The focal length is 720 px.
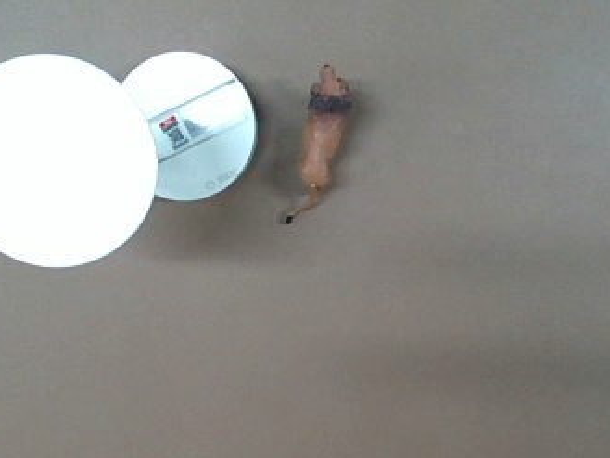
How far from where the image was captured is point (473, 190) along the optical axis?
633 millimetres

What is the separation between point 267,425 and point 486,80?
1.175 feet

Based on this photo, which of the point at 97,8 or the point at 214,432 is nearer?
the point at 97,8

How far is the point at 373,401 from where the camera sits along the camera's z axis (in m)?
0.652

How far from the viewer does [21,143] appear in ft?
1.323

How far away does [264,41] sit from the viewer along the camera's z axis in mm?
618

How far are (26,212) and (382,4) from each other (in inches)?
13.80

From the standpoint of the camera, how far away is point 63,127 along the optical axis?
40.6 cm

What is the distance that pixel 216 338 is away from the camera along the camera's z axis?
0.644 m

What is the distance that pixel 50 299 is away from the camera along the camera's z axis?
638 millimetres

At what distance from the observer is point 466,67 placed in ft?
2.043

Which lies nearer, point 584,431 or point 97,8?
point 97,8

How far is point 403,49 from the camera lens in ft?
2.037

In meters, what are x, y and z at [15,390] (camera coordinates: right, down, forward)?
(-0.270, 0.150, 0.647)

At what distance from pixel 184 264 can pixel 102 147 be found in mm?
240

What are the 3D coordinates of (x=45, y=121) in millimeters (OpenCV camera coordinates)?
(-145, -59, 404)

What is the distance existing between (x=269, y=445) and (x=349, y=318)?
0.470ft

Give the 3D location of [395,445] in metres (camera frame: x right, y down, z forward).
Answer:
(0.085, 0.203, 0.657)

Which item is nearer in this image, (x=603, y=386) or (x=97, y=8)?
(x=97, y=8)

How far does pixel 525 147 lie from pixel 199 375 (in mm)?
349

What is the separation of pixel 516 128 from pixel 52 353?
1.493 ft
